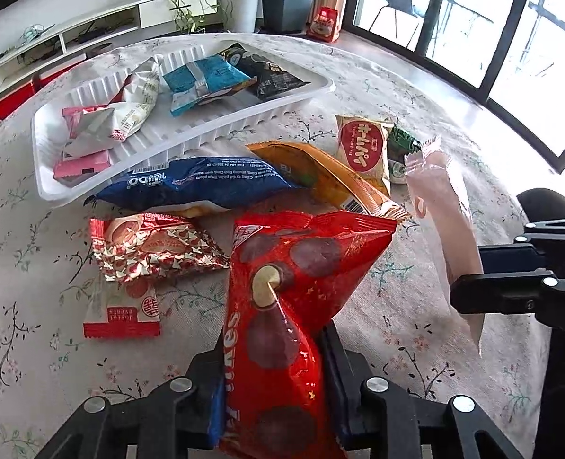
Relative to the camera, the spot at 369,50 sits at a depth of 73.5 inches.
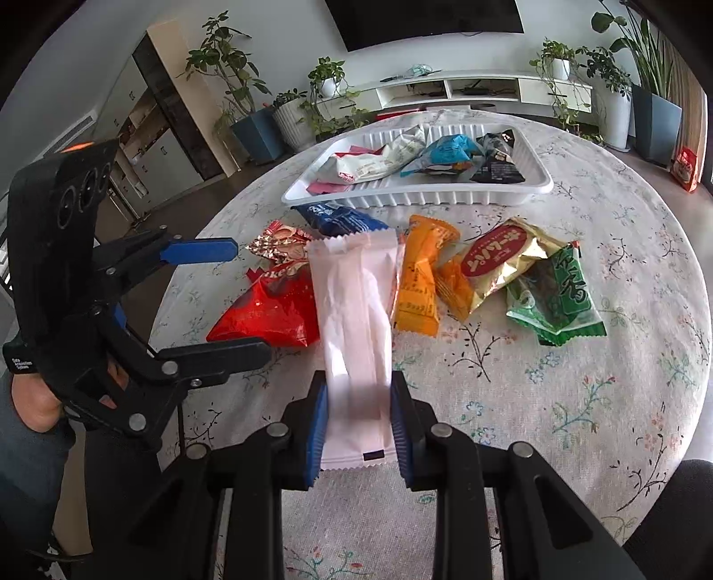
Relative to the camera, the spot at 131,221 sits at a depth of 134.3 inches.
